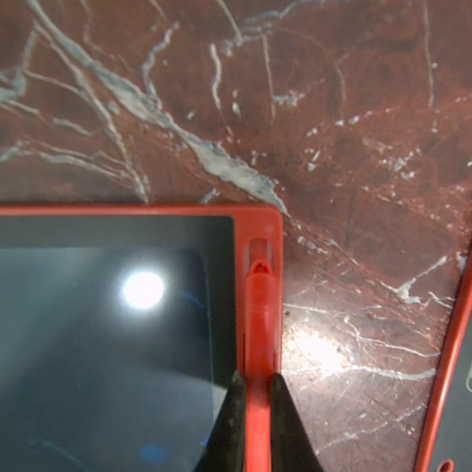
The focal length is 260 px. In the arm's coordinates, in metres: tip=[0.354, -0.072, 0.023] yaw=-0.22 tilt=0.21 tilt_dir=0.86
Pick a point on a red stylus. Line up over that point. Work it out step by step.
Red stylus: pixel (259, 323)
Where the gripper would land: (257, 384)
Offset right in the picture ≈ 0.001 m
Offset up in the picture ≈ 0.025 m
Picture right, in the arm's axes = (cos(yaw), sin(yaw)) = (cos(-0.22), sin(-0.22)) = (0.976, -0.218)
Picture up, in the arm's axes = (-sin(yaw), cos(yaw)) = (0.218, 0.976)
Move = offset right × picture right + offset up × picture up = 0.001 × (0.976, -0.218) + 0.025 × (0.218, 0.976) = (0.006, 0.024) m
Target = tip + move = (0.354, -0.072) + (0.006, 0.024) = (0.360, -0.048) m
Distance to move = √(0.006² + 0.024²) = 0.025 m
Lined up before moving (within 0.02 m)? 0.025 ≥ 0.02, so no
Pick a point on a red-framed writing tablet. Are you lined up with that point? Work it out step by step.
Red-framed writing tablet: pixel (43, 347)
Where the gripper would land: (257, 384)
Offset right in the picture ≈ -0.072 m
Offset up in the picture ≈ 0.016 m
Picture right, in the arm's axes = (cos(yaw), sin(yaw)) = (cos(-0.22), sin(-0.22)) = (0.976, -0.218)
Picture up, in the arm's axes = (-sin(yaw), cos(yaw)) = (0.218, 0.976)
Move = offset right × picture right + offset up × picture up = -0.072 × (0.976, -0.218) + 0.016 × (0.218, 0.976) = (-0.067, 0.031) m
Target = tip + move = (0.354, -0.072) + (-0.067, 0.031) = (0.287, -0.041) m
Distance to move = √((-0.067)² + 0.031²) = 0.074 m
Lined up (within 0.02 m)? 0.074 ≥ 0.02, so no
